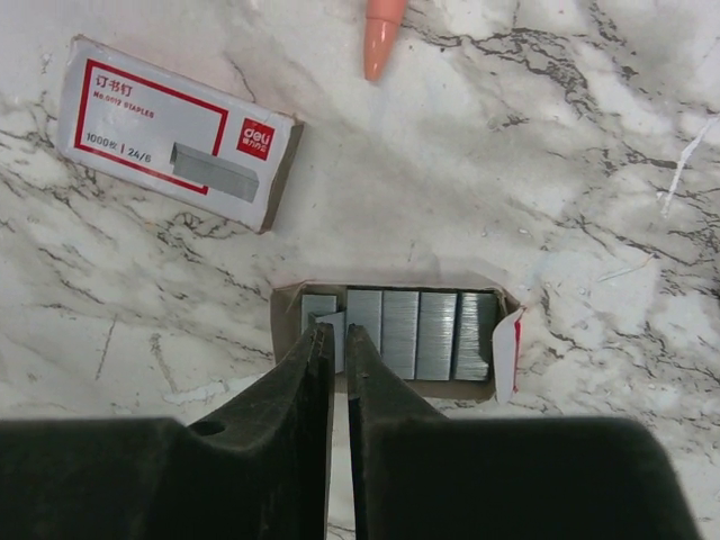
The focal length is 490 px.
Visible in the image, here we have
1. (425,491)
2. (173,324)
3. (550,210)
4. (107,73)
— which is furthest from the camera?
(173,324)

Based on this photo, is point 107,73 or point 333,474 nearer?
point 107,73

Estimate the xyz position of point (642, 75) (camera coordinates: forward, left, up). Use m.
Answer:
(0.149, -0.087, 0.060)

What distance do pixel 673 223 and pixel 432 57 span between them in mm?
97

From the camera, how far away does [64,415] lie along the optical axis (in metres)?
0.200

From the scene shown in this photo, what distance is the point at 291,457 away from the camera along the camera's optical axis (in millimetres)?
80

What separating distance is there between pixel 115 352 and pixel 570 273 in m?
0.173

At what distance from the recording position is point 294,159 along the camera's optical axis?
16.2 centimetres

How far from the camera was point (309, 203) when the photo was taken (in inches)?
6.57

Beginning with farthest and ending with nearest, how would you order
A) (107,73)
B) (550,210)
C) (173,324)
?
(173,324) → (550,210) → (107,73)

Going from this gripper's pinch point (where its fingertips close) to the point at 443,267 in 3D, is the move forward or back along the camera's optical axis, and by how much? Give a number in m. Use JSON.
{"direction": "forward", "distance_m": 0.023}

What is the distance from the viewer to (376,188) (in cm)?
16.4

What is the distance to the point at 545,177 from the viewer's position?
160mm

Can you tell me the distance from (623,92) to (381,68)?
0.248ft

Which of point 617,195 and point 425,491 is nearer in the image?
point 425,491

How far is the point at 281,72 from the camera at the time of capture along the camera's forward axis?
154 millimetres

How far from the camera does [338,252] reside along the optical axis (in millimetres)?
172

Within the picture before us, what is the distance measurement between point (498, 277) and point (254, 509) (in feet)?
0.437

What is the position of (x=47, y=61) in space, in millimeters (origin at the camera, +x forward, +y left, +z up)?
(156, 101, 68)

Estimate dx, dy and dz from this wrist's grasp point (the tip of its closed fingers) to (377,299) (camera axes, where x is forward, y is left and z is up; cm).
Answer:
(2.4, -1.2, 0.9)

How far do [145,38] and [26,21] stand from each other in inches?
1.52

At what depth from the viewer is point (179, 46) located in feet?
0.502

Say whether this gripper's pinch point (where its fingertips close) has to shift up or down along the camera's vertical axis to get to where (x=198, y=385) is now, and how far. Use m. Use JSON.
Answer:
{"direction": "down", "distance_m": 0.026}

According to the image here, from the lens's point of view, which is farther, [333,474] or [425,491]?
[333,474]

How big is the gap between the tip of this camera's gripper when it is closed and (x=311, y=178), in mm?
54

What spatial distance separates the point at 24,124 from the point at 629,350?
0.227 meters

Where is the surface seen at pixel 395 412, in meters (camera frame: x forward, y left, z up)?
(0.081, -0.006, -0.024)
